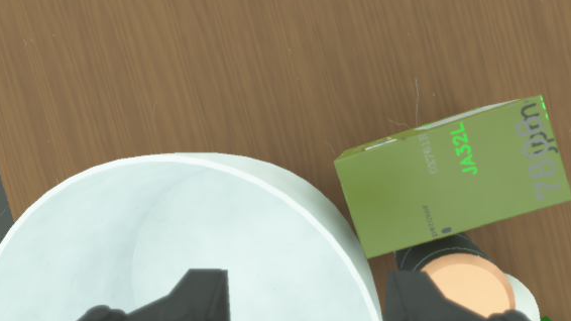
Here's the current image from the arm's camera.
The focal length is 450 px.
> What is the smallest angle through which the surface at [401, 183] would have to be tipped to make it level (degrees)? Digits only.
0
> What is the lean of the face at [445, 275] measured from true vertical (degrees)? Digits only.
90
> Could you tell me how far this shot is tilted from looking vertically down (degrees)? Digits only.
11
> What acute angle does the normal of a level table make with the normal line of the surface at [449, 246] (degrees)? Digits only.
90
